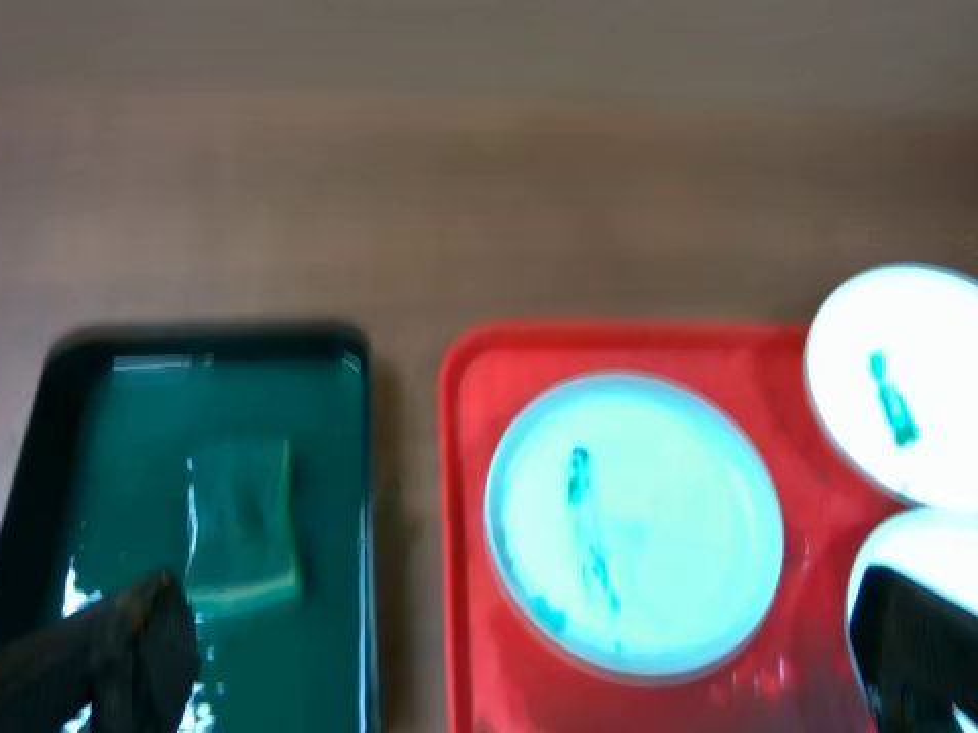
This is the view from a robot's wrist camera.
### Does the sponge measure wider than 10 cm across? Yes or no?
no

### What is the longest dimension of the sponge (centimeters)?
I'd guess 10.4 cm.

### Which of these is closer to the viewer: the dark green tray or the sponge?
It looks like the sponge is nearer.

